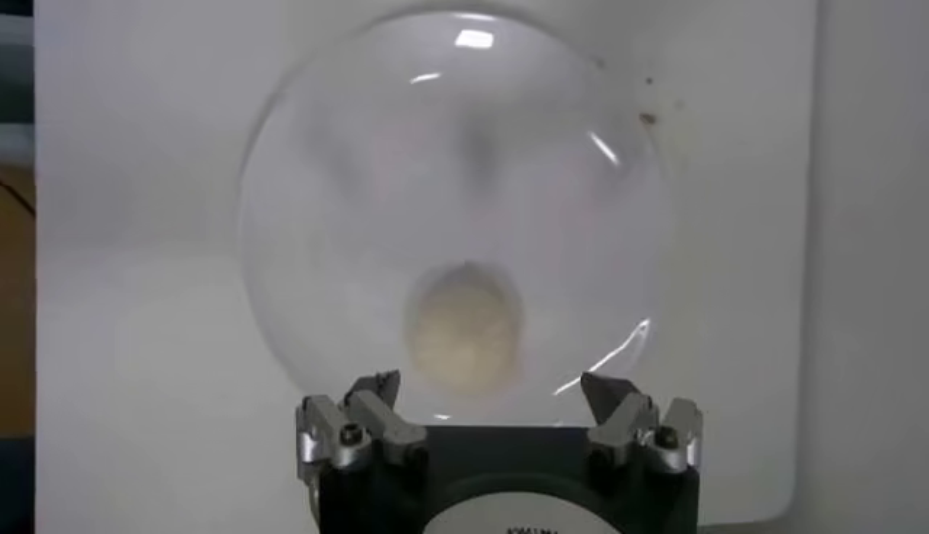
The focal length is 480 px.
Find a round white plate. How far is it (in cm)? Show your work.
Pixel: (321, 189)
Opposite edges: (240, 215), (672, 219)
Apparent span = √((672 − 240)² + (219 − 215)²) = 432 px
Actual span ≈ 33.4 cm
Depth = focal length × actual span ÷ apparent span = 480 × 33.4 ÷ 432 = 37.1 cm
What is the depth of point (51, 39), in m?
0.326
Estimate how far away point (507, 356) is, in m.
0.378
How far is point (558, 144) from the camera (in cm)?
37.6
